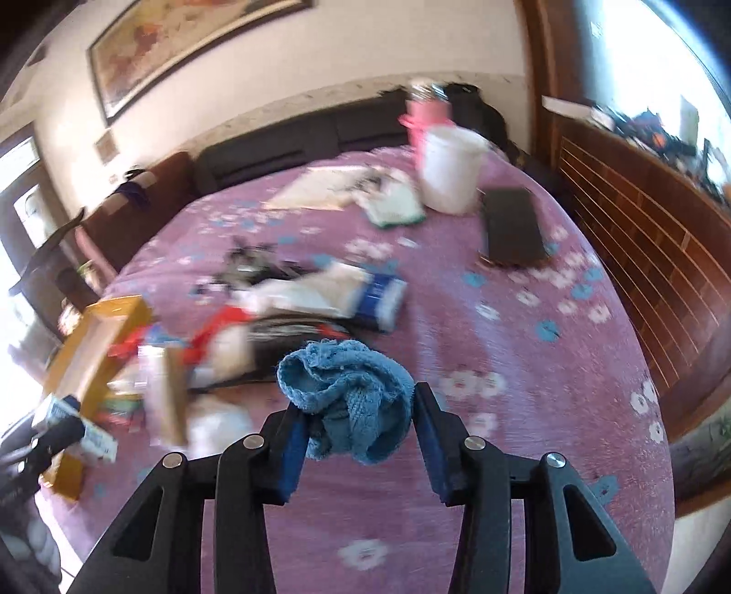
far object the point at [183, 314] vs the point at [350, 483]:
the point at [183, 314]
farther from camera (the point at [533, 259] vs the point at [220, 257]):
the point at [220, 257]
direct distance the point at [239, 115]–the point at [533, 259]:
1922 millimetres
Euclidean distance the point at [220, 257] to the point at [452, 389]:
395 millimetres
